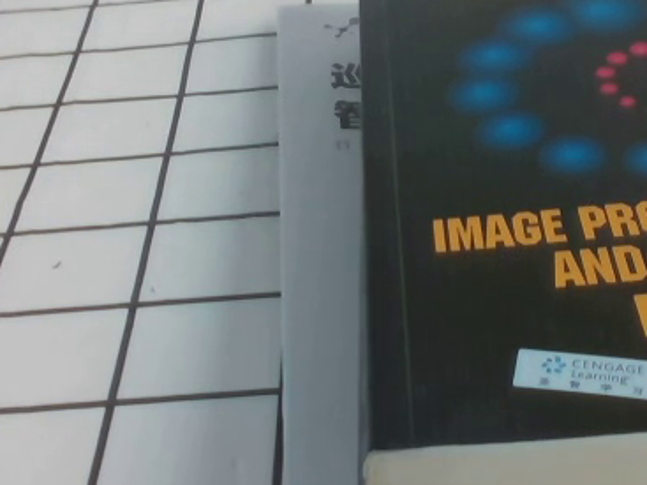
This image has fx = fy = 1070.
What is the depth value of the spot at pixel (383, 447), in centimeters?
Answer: ~20.9 cm
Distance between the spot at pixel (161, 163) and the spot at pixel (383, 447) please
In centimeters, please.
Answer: ~23.3 cm
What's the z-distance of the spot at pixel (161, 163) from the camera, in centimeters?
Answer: ~41.8 cm
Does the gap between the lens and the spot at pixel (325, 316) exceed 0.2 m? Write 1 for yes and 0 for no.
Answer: 1
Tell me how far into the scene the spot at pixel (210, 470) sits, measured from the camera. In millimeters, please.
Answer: ~299 mm
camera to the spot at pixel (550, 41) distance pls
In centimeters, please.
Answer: ~31.6 cm
